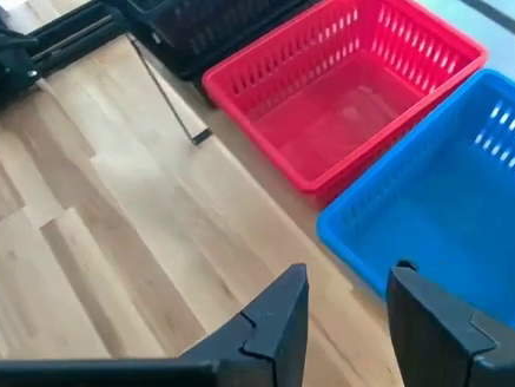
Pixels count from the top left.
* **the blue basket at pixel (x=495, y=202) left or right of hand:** right
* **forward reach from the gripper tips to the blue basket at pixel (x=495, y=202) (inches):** 6
